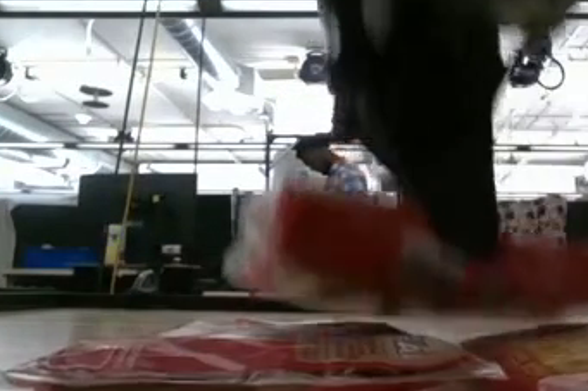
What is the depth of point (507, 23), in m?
0.256
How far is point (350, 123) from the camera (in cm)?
31.0
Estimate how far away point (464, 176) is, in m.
0.212
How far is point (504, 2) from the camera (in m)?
0.237
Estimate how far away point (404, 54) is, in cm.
20.4
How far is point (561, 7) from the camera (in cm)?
24.2
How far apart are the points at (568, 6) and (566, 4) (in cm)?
0.1
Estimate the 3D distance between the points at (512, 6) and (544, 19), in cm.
2.2
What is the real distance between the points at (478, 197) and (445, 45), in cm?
5.8
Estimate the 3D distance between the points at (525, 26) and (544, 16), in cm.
1.0
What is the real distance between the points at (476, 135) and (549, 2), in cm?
7.5
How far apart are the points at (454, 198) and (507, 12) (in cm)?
9.5
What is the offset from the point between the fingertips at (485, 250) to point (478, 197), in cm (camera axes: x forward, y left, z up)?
-1.1, 0.5, 2.1
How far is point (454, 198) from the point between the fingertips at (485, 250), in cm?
2.8
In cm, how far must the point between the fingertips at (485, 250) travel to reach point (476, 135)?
4.7
